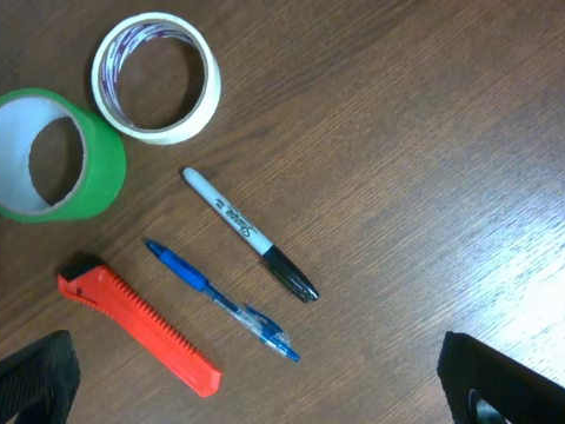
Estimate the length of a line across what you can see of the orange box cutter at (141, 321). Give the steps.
Real span ≈ 14.7 cm
Edge pixels: (67, 267), (219, 379)
Span in the image = sqrt((219 - 67)^2 + (379 - 267)^2) = 189 px
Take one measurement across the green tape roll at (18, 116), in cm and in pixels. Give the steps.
Real span ≈ 8.5 cm
Edge pixels: (16, 219), (73, 105)
Span in the image = sqrt((73 - 16)^2 + (219 - 105)^2) = 127 px
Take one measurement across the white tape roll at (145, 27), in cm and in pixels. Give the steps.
Real span ≈ 9.2 cm
Edge pixels: (99, 49), (215, 107)
Span in the image = sqrt((215 - 99)^2 + (107 - 49)^2) = 130 px
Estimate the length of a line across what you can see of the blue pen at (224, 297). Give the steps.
Real span ≈ 14.2 cm
Edge pixels: (150, 240), (298, 355)
Span in the image = sqrt((298 - 150)^2 + (355 - 240)^2) = 187 px
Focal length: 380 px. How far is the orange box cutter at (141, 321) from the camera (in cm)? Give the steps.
Distance = focal length * real span / span in the image = 380 * 14.7 / 189 = 29.6 cm
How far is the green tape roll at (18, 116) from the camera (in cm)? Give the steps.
Distance = focal length * real span / span in the image = 380 * 8.5 / 127 = 25.4 cm
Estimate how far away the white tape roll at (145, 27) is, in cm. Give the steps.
Distance = focal length * real span / span in the image = 380 * 9.2 / 130 = 26.9 cm
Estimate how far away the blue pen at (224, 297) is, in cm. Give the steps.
Distance = focal length * real span / span in the image = 380 * 14.2 / 187 = 28.9 cm
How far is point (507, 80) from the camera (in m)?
0.271
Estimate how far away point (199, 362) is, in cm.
28.7
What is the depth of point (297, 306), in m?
0.287
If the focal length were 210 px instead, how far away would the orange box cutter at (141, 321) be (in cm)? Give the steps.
Distance = focal length * real span / span in the image = 210 * 14.7 / 189 = 16.3 cm
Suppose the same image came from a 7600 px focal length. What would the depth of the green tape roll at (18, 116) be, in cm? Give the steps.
Distance = focal length * real span / span in the image = 7600 * 8.5 / 127 = 508.7 cm
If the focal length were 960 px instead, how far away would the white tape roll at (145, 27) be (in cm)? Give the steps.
Distance = focal length * real span / span in the image = 960 * 9.2 / 130 = 67.9 cm
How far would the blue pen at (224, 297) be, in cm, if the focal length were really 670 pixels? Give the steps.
Distance = focal length * real span / span in the image = 670 * 14.2 / 187 = 50.9 cm
